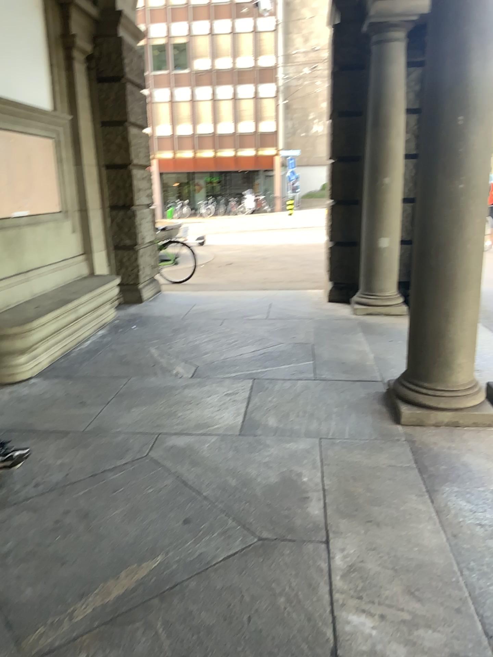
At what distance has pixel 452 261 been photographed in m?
3.25

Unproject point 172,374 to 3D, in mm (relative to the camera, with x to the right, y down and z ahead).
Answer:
(-584, 425, 4355)

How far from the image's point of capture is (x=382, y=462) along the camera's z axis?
2.97 metres

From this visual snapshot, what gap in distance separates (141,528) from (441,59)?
2.97m

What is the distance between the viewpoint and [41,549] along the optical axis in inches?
90.2

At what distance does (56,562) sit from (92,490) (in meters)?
0.53

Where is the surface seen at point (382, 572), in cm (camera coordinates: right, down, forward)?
(53, 97, 212)

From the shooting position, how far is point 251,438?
10.7ft

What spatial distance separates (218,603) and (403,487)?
116cm

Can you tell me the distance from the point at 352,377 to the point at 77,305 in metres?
2.54

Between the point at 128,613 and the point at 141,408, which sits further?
the point at 141,408

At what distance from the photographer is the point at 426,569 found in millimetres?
2135

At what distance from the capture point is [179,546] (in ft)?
7.54

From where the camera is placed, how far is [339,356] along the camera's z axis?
4.70 meters

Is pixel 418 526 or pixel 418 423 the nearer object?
pixel 418 526

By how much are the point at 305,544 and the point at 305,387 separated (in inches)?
71.4

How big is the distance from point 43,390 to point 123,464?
4.61 feet

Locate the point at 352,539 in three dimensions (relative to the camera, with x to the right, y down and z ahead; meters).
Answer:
(0.45, 0.93, 2.33)

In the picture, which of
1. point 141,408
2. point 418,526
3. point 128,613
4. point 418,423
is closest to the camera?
point 128,613

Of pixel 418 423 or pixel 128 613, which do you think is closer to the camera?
pixel 128 613

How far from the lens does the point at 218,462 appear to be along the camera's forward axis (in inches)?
118

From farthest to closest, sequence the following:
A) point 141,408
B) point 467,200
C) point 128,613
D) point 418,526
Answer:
point 141,408, point 467,200, point 418,526, point 128,613

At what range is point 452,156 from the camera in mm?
3127
